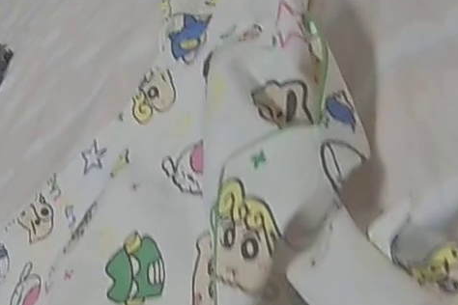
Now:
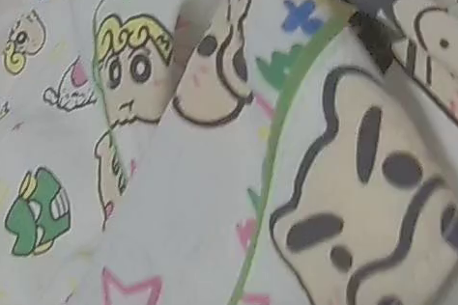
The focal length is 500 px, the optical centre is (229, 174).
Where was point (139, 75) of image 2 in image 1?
[247, 253]
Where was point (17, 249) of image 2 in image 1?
[112, 294]
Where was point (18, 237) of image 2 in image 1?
[115, 284]
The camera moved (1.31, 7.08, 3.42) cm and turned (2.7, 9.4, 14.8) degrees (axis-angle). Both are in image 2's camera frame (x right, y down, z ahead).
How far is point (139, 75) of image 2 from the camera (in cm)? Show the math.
Match in image 1: (247, 253)
Lens distortion: small
Without the rotation = (247, 253) rotated by (-2.7, -9.4, -14.8) degrees = (188, 281)
Shift in y = 281 - 75 = 206 px
Pixels from centre = 281 - 174 = 107 px
Depth = (focal length * move down - pixels from centre * move ahead) / shift = (500 * 7.08 - 107 * 3.42) / 206 = (3540 - 365.94) / 206 = 3174.06 / 206 = 15.4 cm
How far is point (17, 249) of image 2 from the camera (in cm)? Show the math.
Match in image 1: (112, 294)
Lens distortion: too large to triangulate
Estimated depth ≈ 24.5 cm
